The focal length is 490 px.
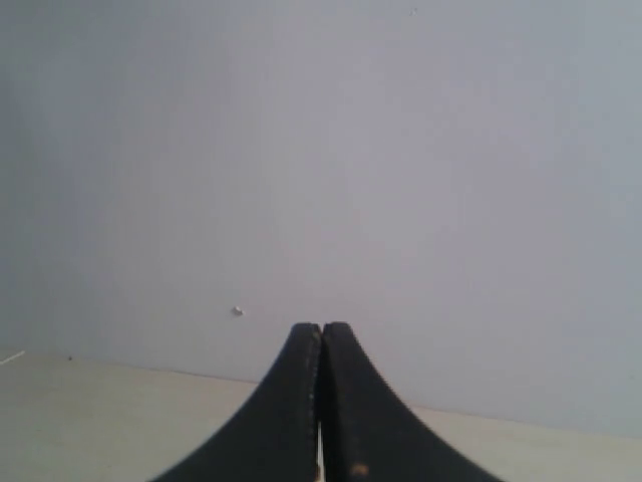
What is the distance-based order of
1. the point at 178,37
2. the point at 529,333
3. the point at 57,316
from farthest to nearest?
the point at 57,316, the point at 178,37, the point at 529,333

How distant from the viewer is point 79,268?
0.902 metres

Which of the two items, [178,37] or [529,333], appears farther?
[178,37]

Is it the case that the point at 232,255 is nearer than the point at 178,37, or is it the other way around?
the point at 178,37

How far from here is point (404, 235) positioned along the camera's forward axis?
2.179ft

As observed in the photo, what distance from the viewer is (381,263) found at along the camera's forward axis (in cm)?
68.6

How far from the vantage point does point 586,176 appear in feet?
1.863

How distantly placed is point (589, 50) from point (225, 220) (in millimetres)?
523

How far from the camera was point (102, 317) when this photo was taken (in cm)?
91.5

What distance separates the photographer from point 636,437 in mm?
622

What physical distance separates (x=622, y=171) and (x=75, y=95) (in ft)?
2.560

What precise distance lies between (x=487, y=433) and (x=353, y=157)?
40.3 centimetres

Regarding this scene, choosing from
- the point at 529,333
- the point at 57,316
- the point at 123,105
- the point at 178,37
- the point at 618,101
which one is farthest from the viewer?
the point at 57,316

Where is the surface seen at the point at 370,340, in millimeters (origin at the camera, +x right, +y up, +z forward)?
(75, -174, 724)

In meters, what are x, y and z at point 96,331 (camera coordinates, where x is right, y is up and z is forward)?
(-0.415, -0.205, 0.930)

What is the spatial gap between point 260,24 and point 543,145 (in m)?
0.386

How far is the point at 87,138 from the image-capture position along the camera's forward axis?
815 millimetres

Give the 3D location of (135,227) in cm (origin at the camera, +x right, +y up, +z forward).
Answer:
(-30.7, -1.0, 83.1)

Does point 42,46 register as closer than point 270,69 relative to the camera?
No

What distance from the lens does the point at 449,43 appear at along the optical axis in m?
0.579

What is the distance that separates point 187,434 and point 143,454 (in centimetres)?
6.1

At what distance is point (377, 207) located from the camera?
66.7cm

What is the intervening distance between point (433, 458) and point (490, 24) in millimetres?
581
